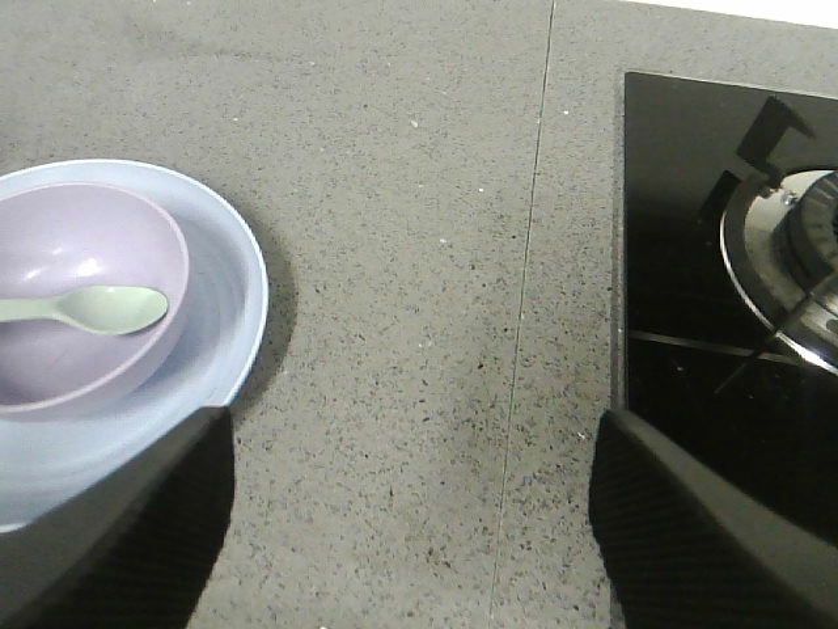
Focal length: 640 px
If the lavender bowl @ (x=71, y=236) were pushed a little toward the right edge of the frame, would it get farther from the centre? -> no
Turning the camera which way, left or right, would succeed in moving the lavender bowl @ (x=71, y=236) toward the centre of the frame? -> left
